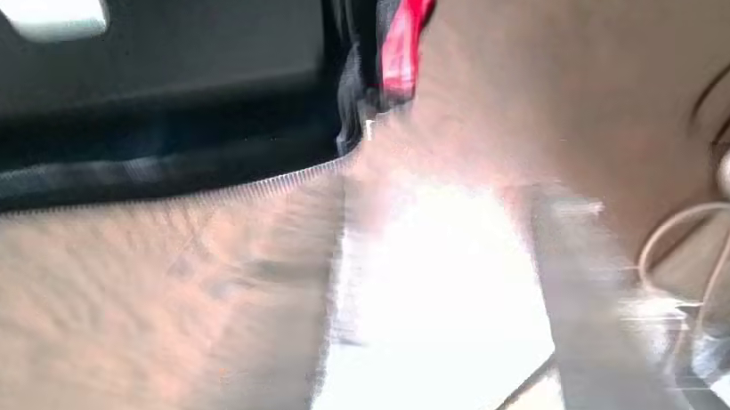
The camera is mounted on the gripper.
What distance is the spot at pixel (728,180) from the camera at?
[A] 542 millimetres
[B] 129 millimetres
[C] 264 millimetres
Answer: A
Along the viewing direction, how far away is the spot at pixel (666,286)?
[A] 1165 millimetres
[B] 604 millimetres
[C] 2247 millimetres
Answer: B
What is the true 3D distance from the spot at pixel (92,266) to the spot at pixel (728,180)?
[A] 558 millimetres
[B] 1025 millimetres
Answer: A
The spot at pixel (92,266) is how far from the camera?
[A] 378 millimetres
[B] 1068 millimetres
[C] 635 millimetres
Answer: A
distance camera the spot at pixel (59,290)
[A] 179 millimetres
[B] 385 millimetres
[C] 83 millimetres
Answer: B
